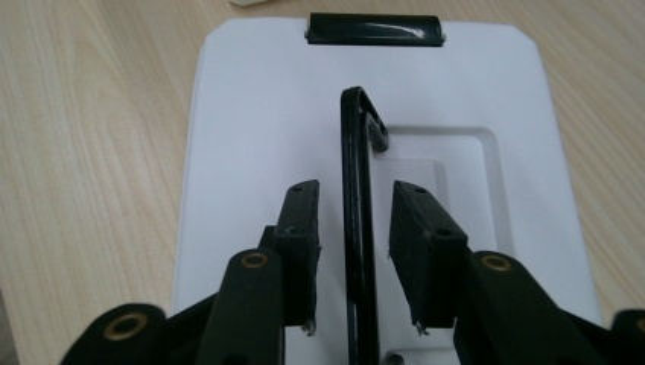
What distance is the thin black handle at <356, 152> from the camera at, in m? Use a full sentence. The camera is separated from the thin black handle at <356, 152> by 0.106 m.
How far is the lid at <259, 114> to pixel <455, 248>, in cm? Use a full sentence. As the crow flies, the lid at <259, 114> to pixel <455, 248> is 11.1 cm.
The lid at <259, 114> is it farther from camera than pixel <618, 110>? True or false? False
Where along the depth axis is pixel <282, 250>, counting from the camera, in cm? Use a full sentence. In camera coordinates, pixel <282, 250> has a depth of 7.2 cm.
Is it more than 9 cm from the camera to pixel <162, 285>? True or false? True
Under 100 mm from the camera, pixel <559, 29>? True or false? False
